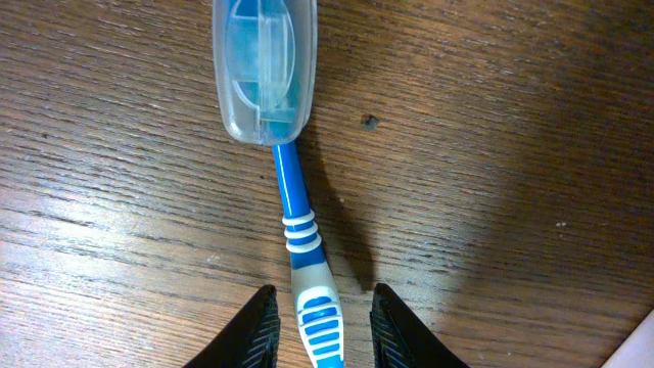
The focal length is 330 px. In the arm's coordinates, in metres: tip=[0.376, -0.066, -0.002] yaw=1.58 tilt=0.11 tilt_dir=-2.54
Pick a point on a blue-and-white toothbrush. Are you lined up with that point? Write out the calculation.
Blue-and-white toothbrush: pixel (264, 29)
Spot straight below the gripper: (324, 302)
Error right in the picture ≈ -0.010 m
Error up in the picture ≈ 0.071 m
Picture right, in the arm's axes = (cos(yaw), sin(yaw)) = (cos(1.58), sin(1.58)) = (-0.009, 1.000)
Picture up, in the arm's axes = (-sin(yaw), cos(yaw)) = (-1.000, -0.009)
Move = error right · picture right + error up · picture up = -0.010 · (-0.009, 1.000) + 0.071 · (-1.000, -0.009) = (-0.071, -0.011) m
Target = tip + move = (0.376, -0.066) + (-0.071, -0.011) = (0.305, -0.077) m
Distance to move = √((-0.071)² + (-0.011)²) = 0.072 m
Lined up (within 0.02 m)? 0.072 ≥ 0.02, so no
